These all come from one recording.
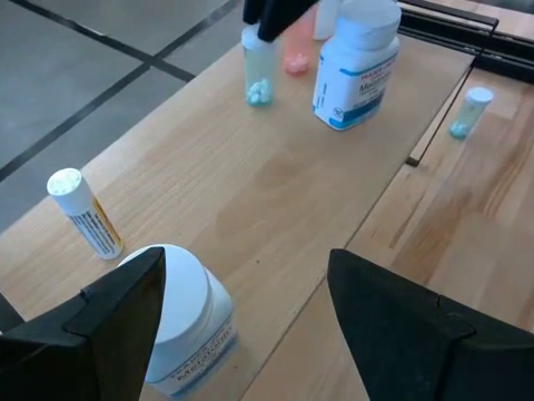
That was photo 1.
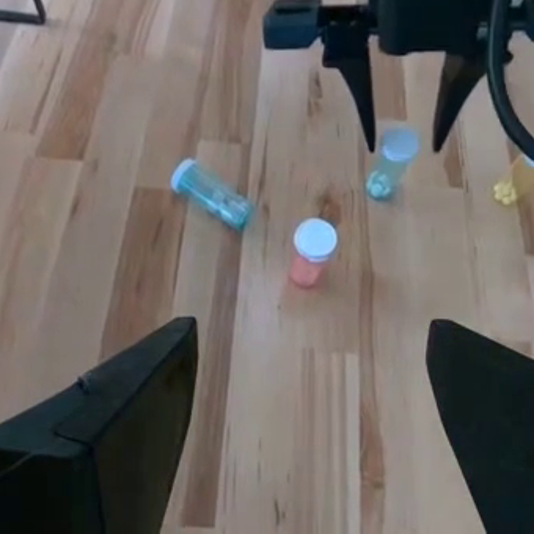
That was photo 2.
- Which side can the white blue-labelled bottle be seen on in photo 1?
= left
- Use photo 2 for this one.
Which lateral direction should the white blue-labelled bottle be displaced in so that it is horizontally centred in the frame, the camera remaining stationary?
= left
